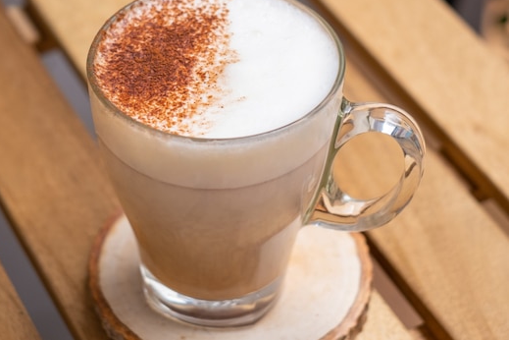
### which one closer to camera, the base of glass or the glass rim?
Going with the glass rim.

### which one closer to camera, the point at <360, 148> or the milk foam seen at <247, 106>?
Going with the milk foam seen at <247, 106>.

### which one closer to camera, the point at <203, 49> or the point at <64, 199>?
Going with the point at <203, 49>.

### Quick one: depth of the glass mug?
I'd estimate 41.3cm.

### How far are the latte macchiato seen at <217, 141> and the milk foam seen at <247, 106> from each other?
roughly 2.1cm

